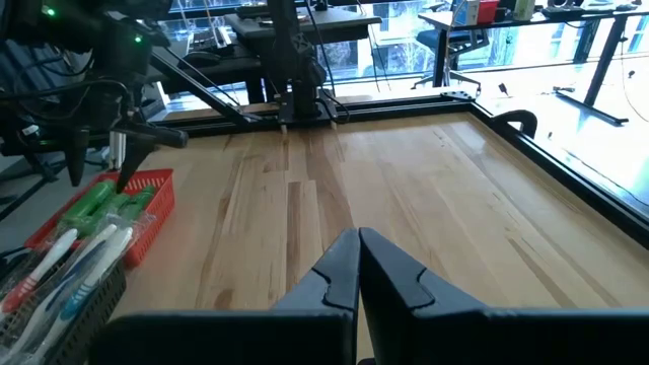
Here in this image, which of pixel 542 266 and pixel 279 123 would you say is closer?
pixel 542 266

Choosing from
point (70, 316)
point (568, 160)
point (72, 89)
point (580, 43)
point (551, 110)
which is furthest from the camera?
point (580, 43)

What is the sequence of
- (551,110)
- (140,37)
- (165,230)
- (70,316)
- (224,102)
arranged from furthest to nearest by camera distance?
(551,110) → (224,102) → (165,230) → (140,37) → (70,316)

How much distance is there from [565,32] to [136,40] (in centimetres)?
432.7

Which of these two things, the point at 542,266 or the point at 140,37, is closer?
the point at 542,266

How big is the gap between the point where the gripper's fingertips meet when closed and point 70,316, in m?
0.317

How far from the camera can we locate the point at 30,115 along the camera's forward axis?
0.365 metres

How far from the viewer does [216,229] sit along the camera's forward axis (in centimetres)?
44.4

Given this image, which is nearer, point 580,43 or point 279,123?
point 279,123

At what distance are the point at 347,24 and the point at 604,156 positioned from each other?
6.916ft

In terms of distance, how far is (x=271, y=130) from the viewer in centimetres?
71.7

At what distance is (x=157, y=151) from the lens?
2.163 ft

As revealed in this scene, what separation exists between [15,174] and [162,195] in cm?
289.6

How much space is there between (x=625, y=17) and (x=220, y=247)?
3253mm

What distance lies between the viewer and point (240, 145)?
0.662 meters

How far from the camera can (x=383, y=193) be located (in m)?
0.493

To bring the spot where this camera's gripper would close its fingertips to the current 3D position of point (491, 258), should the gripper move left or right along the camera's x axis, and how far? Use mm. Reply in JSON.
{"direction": "right", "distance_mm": 172}

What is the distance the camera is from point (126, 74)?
1.249ft

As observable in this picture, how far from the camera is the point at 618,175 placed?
1.980 meters

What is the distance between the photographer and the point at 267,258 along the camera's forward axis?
1.293ft

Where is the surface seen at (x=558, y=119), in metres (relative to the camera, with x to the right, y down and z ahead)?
(1.923, -0.534, 2.757)

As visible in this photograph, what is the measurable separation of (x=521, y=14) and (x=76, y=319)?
271.0 centimetres

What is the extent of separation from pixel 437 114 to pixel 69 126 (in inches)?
25.97

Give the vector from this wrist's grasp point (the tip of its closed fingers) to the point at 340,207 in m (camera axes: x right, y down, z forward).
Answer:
(0.003, 0.017, 0.361)

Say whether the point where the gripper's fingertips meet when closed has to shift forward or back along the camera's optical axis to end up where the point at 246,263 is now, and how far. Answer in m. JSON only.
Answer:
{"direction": "forward", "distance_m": 0.279}

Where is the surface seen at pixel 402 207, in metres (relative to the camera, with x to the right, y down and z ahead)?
(0.100, 0.035, 0.462)

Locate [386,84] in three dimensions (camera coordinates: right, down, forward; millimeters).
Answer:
(618, -1080, 3638)
